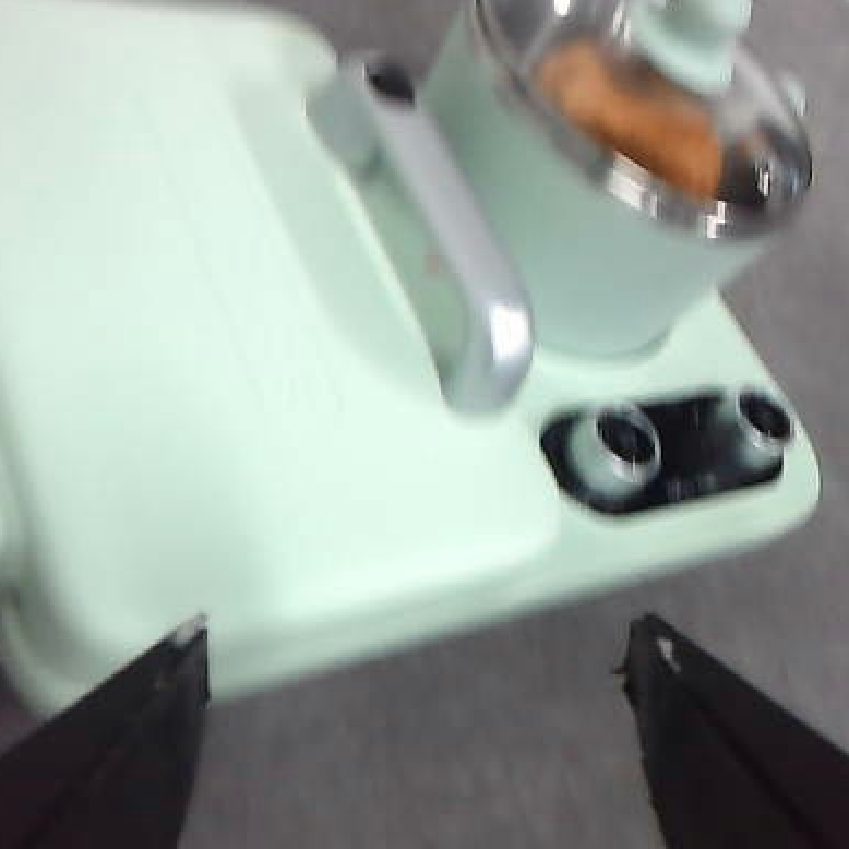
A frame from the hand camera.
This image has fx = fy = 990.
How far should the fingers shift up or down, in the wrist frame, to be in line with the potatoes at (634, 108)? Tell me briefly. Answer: 4.7 centimeters up in the wrist view.
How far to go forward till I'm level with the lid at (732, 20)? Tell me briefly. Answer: 28.9 centimeters along the approach axis.
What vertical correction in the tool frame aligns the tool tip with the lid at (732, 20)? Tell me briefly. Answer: 7.8 centimeters up relative to the gripper axis.
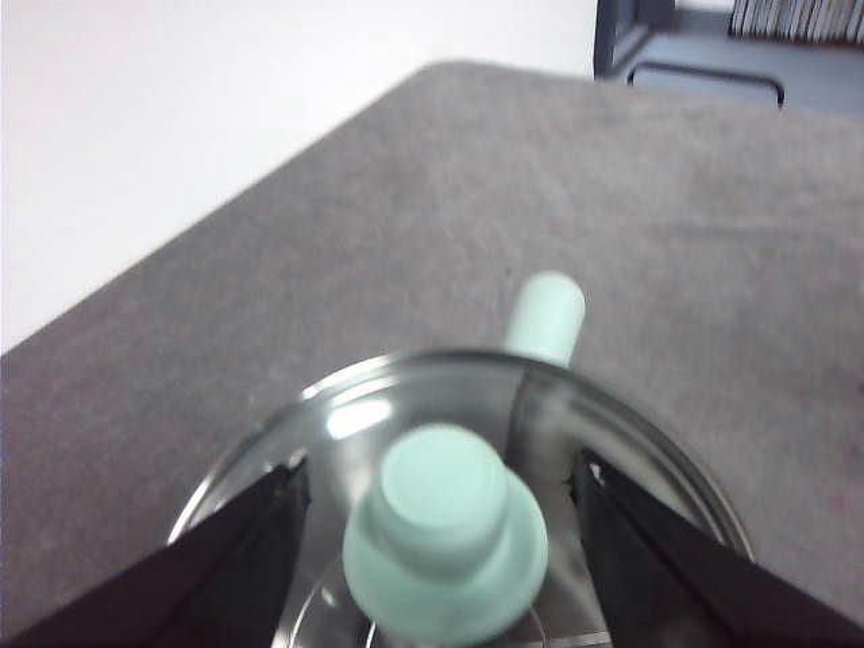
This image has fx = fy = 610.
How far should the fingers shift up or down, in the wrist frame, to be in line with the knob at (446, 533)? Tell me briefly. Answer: 1.7 centimeters down in the wrist view.
